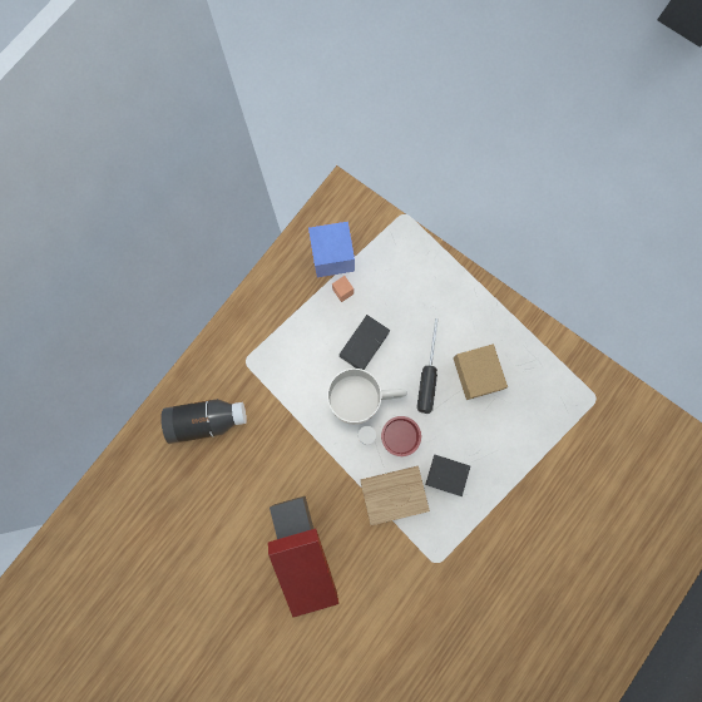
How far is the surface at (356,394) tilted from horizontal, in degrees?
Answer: 0
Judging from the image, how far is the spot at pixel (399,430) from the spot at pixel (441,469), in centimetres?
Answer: 7.9
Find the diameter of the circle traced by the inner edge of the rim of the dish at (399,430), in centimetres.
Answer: 4.9
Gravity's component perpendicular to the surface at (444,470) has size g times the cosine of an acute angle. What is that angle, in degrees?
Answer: 0
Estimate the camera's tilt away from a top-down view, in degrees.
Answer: 10
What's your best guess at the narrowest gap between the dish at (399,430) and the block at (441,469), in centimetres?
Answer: 2.6
